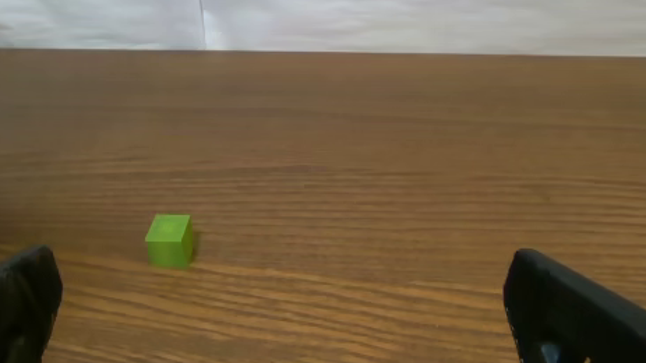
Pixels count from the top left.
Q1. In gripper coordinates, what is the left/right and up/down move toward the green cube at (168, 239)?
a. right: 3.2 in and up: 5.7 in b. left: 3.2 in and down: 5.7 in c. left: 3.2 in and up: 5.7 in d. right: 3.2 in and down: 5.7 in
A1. b.

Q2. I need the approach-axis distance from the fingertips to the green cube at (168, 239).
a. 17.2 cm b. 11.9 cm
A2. a.

